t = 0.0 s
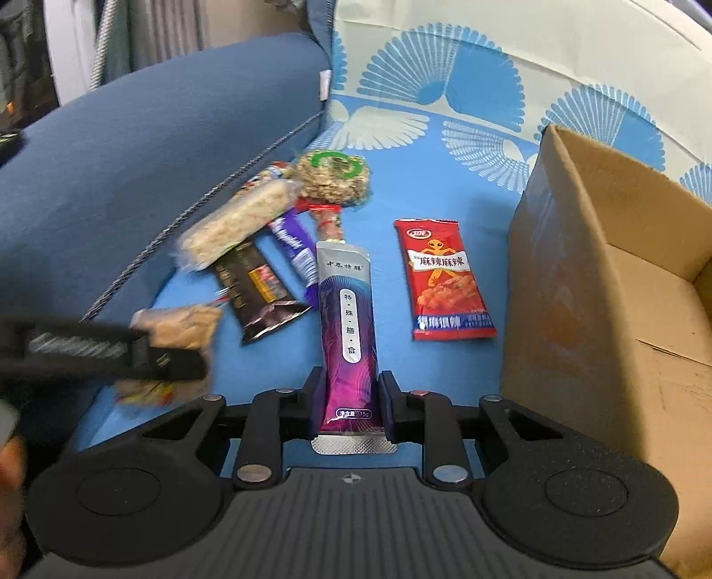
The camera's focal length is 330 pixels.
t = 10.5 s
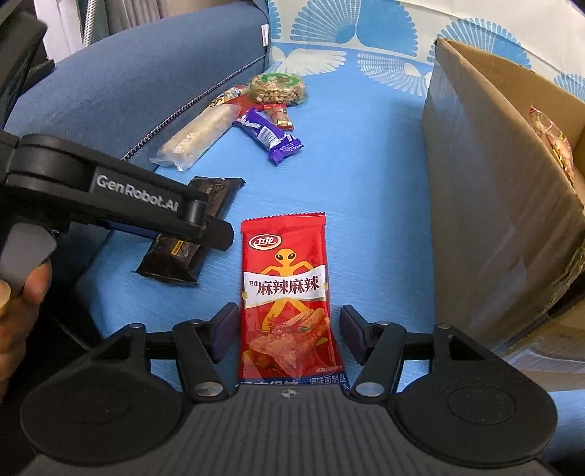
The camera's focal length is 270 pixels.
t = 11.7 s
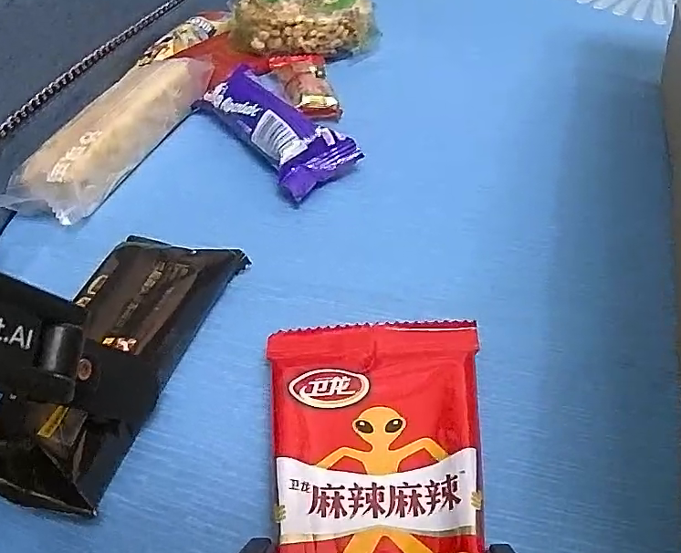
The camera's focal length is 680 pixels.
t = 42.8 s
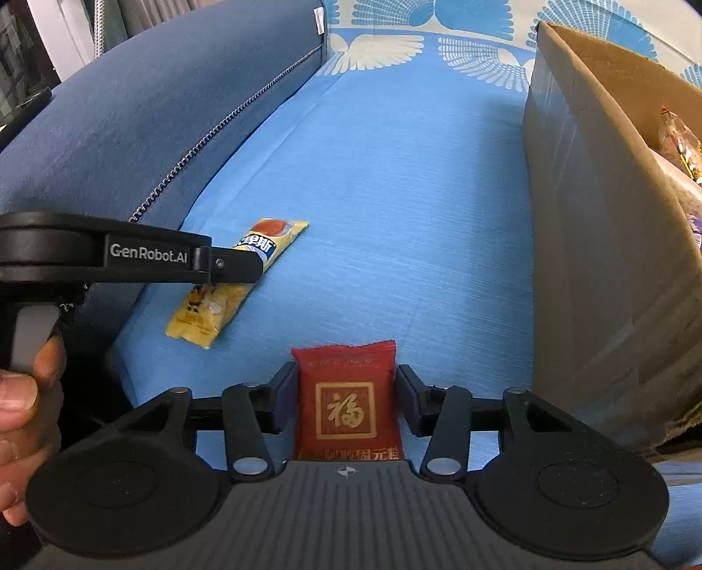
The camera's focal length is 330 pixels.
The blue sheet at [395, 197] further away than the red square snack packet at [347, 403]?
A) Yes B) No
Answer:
A
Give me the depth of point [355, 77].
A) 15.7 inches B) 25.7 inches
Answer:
A
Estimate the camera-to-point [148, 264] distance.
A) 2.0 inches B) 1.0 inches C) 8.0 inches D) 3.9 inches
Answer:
D
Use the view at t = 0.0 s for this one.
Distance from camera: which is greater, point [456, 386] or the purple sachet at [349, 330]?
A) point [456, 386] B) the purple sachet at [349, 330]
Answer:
A
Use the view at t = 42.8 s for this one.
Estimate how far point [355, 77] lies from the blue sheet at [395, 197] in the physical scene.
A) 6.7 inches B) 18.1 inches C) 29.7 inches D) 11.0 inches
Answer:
D
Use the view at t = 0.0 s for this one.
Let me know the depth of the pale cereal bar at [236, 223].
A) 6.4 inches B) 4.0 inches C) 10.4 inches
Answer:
C
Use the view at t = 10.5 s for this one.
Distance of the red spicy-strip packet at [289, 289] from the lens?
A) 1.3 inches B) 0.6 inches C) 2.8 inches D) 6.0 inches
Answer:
D
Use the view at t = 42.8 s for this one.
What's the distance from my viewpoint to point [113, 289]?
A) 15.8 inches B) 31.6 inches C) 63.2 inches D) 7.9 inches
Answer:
D
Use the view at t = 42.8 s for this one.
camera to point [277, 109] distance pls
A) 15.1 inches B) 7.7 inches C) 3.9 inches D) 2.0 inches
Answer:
A
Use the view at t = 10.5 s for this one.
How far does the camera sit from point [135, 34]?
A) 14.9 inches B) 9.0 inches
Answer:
B
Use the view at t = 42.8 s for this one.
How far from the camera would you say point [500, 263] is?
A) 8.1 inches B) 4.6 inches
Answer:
A
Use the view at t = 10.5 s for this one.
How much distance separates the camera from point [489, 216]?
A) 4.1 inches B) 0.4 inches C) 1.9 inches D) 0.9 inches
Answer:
A
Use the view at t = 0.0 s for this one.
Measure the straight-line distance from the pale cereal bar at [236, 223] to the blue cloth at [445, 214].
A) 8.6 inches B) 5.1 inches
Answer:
A
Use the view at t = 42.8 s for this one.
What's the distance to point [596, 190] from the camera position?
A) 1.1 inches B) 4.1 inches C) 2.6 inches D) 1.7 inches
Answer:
B
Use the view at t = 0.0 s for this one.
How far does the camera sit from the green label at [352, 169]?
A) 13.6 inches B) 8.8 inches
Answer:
A
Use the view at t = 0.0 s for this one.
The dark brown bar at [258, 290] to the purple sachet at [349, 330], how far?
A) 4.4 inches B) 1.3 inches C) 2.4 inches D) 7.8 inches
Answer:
A
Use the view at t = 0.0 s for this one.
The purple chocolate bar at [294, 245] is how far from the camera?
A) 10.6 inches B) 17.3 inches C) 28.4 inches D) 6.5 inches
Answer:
A
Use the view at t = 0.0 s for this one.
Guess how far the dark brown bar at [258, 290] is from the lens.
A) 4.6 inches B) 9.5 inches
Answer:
B
